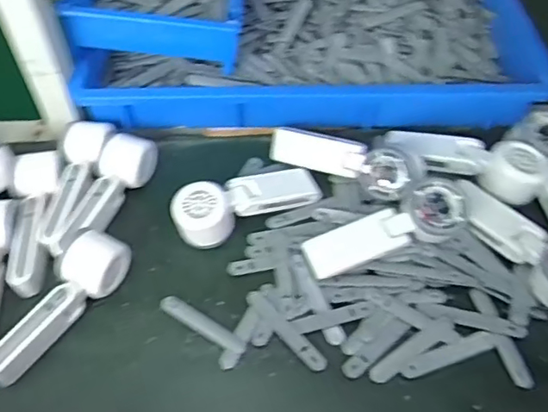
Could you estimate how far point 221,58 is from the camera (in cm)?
66.9

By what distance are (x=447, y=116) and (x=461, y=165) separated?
0.06 metres

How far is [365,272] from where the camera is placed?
62.2 cm

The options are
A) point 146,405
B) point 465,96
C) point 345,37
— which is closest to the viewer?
point 146,405

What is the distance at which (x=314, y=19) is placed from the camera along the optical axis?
761 mm

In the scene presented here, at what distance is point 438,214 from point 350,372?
0.18 metres

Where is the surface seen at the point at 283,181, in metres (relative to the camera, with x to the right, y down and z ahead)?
(0.008, -0.031, 0.653)

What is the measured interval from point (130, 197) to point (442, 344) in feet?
1.20

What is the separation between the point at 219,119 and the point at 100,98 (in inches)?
5.90

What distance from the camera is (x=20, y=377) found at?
1.809 ft

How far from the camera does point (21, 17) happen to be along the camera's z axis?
1.804 ft

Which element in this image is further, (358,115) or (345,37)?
(345,37)

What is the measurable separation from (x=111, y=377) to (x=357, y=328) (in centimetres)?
24.5

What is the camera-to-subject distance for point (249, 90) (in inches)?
26.40

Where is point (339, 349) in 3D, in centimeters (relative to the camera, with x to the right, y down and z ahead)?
(5.9, 13.4, 58.0)

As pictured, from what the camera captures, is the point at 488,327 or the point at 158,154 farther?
the point at 158,154

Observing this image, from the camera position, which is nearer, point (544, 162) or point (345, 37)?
point (544, 162)

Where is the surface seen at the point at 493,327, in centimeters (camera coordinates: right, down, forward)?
(20.7, 11.2, 60.1)

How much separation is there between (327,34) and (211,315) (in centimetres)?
40.7

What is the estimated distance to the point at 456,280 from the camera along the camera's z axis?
2.020 ft

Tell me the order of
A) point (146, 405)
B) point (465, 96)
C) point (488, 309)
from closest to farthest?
point (146, 405) < point (488, 309) < point (465, 96)

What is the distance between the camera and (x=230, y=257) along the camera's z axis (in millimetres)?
634

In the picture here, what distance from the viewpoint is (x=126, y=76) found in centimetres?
71.9
